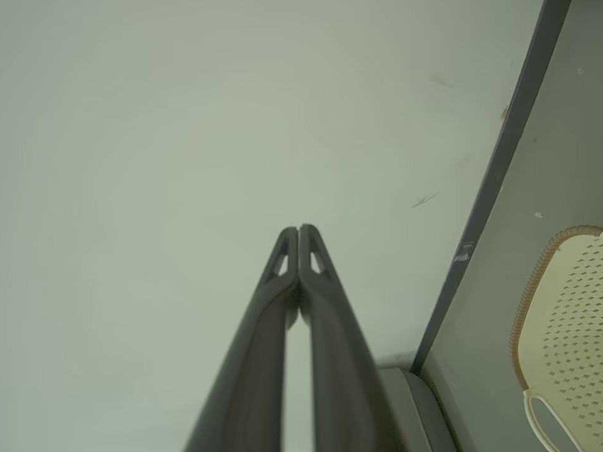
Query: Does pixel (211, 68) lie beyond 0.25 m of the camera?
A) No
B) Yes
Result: B) Yes
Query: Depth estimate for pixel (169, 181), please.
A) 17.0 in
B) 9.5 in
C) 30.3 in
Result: A) 17.0 in
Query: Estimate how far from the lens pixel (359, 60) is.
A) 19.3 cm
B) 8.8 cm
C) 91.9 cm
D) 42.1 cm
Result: D) 42.1 cm
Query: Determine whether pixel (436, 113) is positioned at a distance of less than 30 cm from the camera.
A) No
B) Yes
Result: A) No
